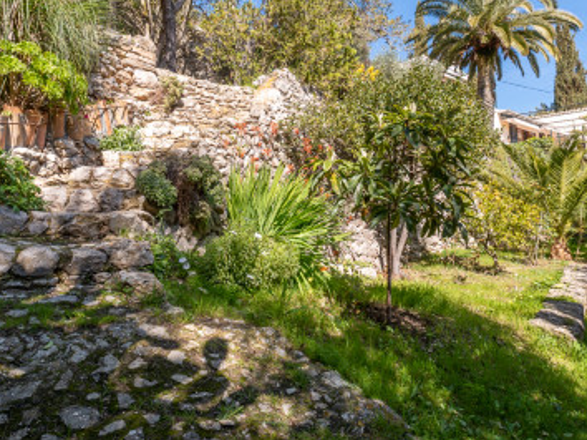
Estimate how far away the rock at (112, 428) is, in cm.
176.4
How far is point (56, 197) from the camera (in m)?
3.87
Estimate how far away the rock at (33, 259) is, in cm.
293.4
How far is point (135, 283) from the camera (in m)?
3.11
